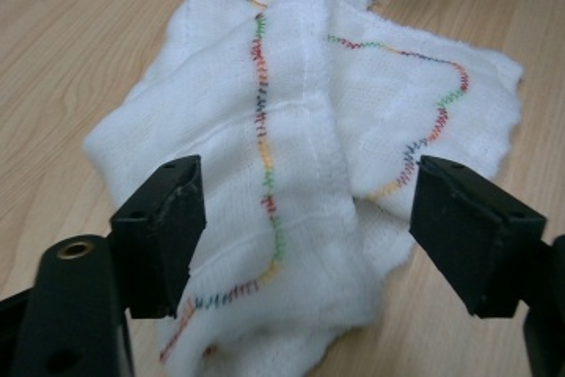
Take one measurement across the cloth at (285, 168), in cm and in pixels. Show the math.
Real size ≈ 15.3 cm
Edge pixels: (156, 60), (397, 263)
Size in pixels = √((397 − 156)² + (263 − 60)²) = 315 px
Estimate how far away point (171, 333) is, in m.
0.127
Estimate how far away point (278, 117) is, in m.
0.140
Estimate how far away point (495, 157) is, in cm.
15.6
